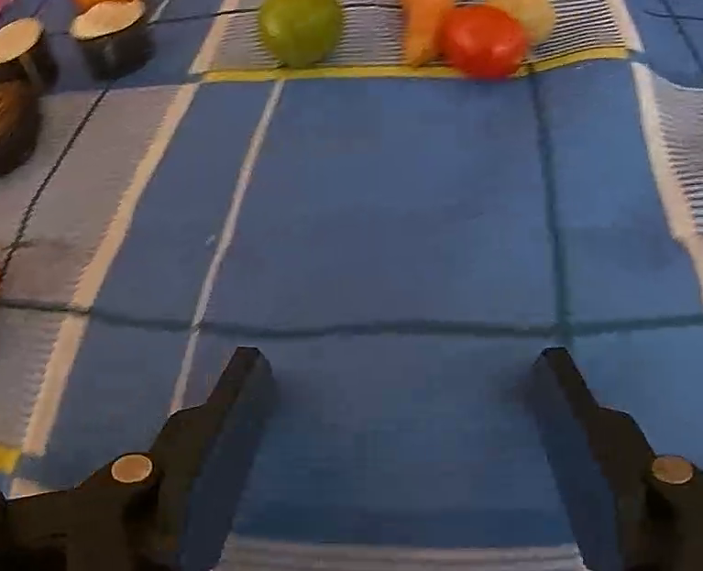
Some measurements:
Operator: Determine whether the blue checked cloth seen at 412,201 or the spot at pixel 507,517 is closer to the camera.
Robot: the spot at pixel 507,517
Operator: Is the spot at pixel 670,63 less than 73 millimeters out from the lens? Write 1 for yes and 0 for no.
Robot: 0
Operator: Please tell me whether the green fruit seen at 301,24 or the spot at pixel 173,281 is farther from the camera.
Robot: the green fruit seen at 301,24
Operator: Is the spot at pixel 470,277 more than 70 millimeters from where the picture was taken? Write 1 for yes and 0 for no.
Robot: 1
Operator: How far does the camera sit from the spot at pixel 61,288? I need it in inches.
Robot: 6.2 inches
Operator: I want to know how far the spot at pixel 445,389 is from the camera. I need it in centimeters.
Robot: 12.6 centimeters
